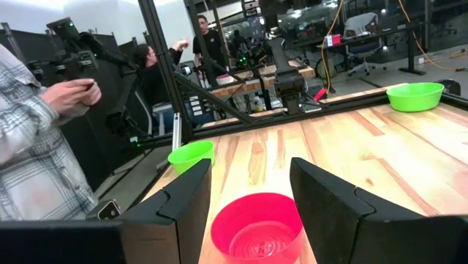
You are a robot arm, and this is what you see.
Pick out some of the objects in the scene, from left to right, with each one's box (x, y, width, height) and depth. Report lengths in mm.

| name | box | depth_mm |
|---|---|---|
| green bowl | [167, 141, 47, 34] | 620 |
| pink bowl | [211, 193, 93, 71] | 349 |
| black desk | [323, 23, 103, 53] | 4487 |
| gray office chair | [344, 12, 39, 64] | 4423 |
| green bowl | [387, 83, 58, 29] | 584 |

